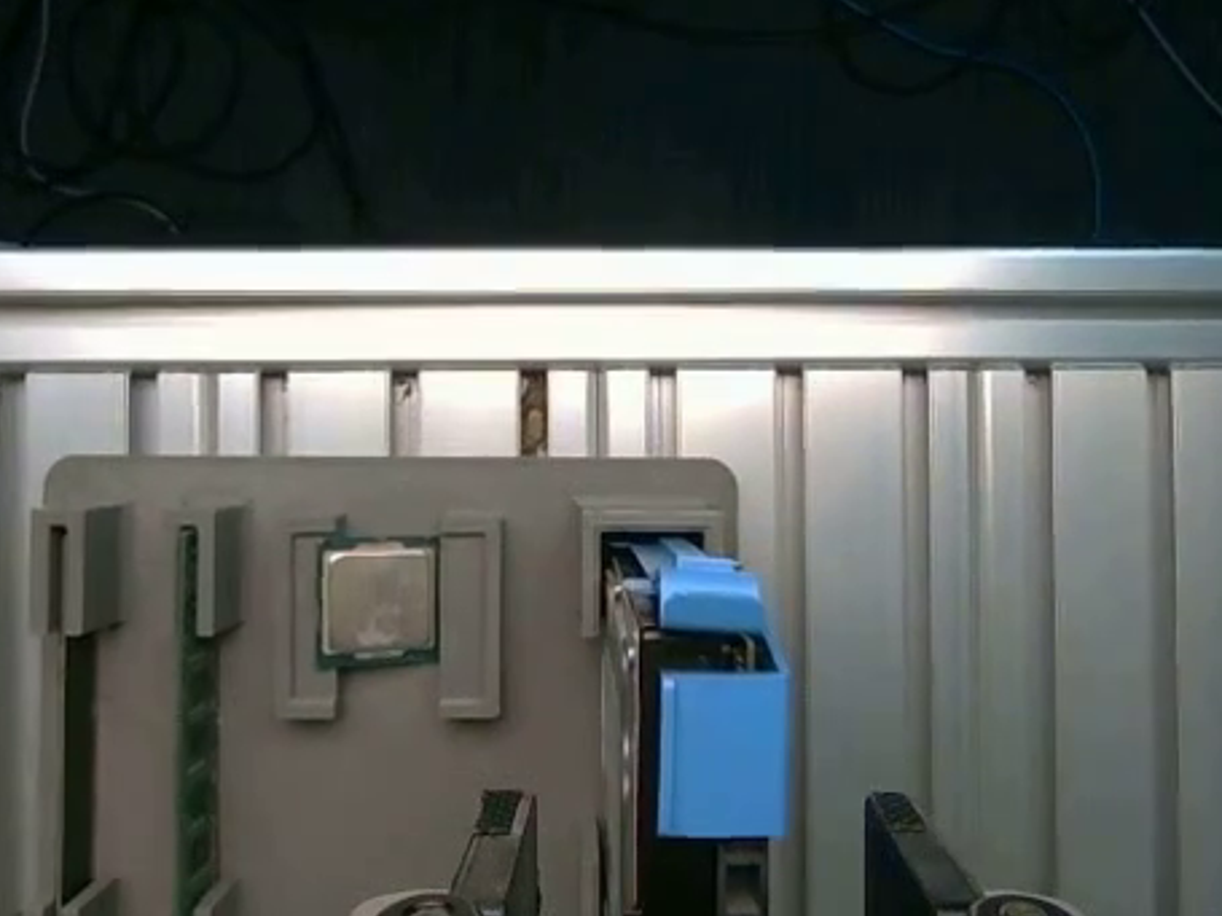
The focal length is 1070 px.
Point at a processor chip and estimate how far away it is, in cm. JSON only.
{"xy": [380, 603], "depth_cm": 30.8}
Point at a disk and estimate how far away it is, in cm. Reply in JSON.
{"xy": [699, 689], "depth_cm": 16.9}
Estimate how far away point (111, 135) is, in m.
1.153
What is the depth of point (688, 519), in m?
0.301
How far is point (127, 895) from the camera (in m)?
0.310
